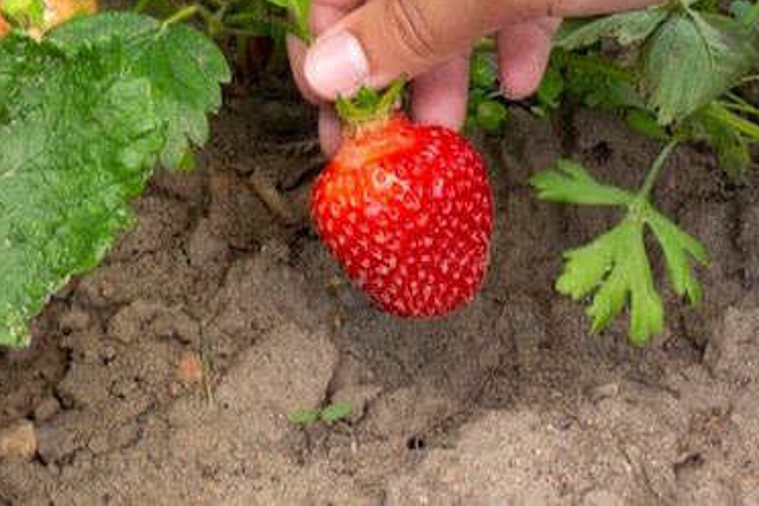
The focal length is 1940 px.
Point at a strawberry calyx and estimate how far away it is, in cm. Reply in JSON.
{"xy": [368, 107], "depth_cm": 42.2}
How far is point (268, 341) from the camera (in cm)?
43.6
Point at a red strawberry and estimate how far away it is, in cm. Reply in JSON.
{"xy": [405, 209], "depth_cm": 41.1}
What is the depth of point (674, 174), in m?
0.478
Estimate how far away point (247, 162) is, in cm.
47.8
